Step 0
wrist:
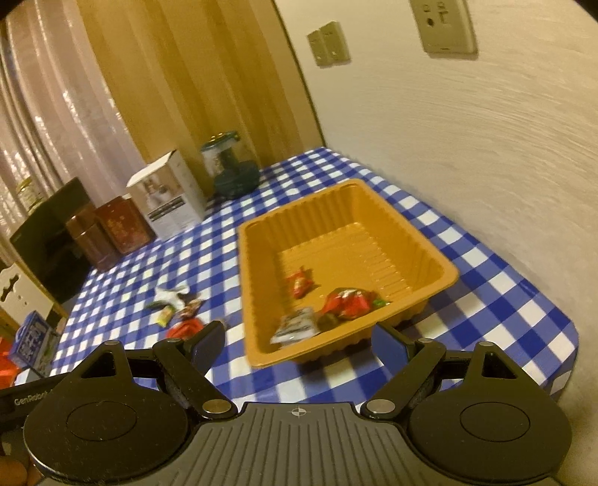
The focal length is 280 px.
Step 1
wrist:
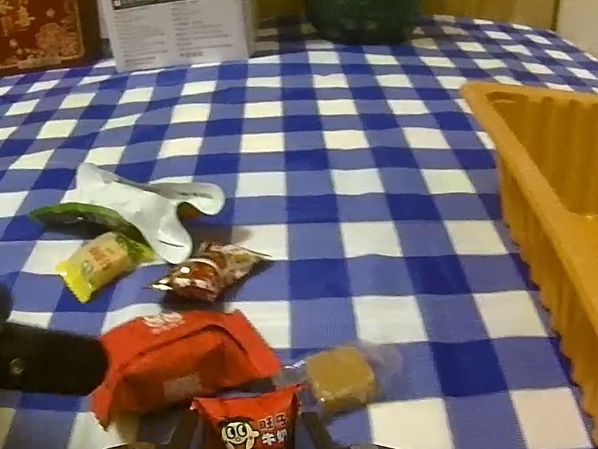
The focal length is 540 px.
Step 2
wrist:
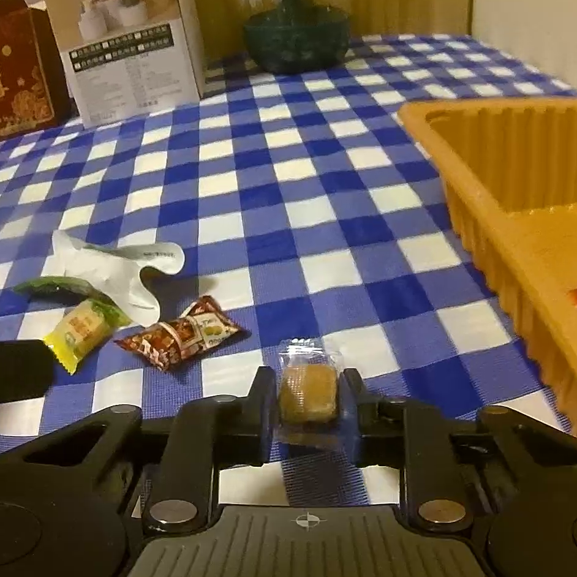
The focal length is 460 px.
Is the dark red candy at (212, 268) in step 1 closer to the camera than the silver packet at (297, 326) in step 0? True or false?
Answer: true
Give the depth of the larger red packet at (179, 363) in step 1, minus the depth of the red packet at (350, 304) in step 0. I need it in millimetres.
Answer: -124 millimetres
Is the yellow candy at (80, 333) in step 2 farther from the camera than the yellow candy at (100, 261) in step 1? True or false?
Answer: false
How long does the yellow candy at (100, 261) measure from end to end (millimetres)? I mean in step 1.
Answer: about 40 millimetres
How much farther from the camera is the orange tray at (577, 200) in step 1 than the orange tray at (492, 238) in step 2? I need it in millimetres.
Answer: 111 millimetres
